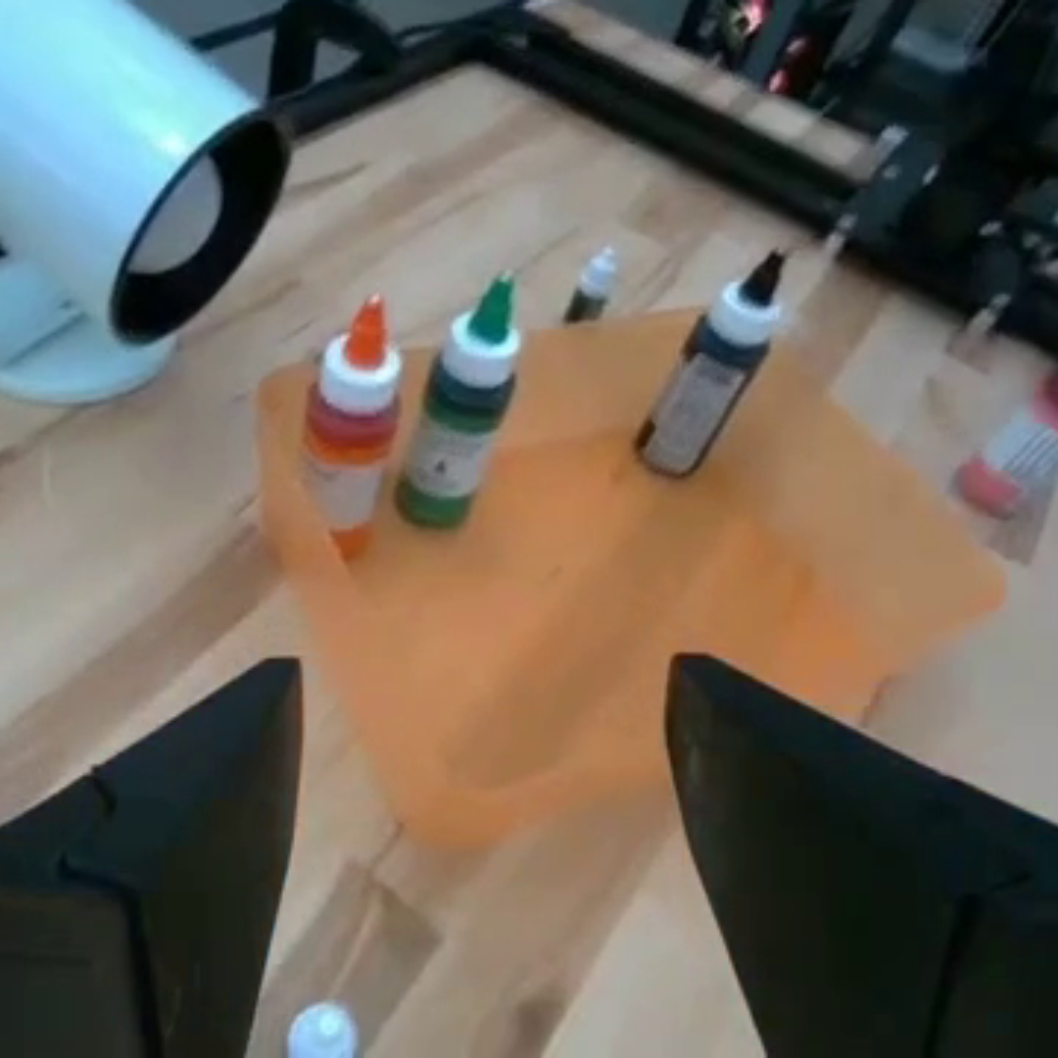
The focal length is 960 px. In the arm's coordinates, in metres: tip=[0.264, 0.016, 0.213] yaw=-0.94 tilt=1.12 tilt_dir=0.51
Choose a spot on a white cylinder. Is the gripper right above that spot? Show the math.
White cylinder: at (89, 119)
Spot straight below the gripper: below the image
Gap right in the image: about -0.106 m
Gap up in the image: about 0.270 m
Image right, in the arm's axes = (cos(yaw), sin(yaw)) = (cos(-0.94), sin(-0.94)) = (0.590, -0.808)
Image up, in the arm's axes = (-sin(yaw), cos(yaw)) = (0.808, 0.590)
Move = gap right * image right + gap up * image up = -0.106 * (0.590, -0.808) + 0.270 * (0.808, 0.590) = (0.156, 0.245) m
Target = tip + move = (0.264, 0.016) + (0.156, 0.245) = (0.420, 0.261) m
Length of the move = sqrt(0.156^2 + 0.245^2) = 0.290 m
Lined up (within 0.02 m)? 0.290 >= 0.02, so no
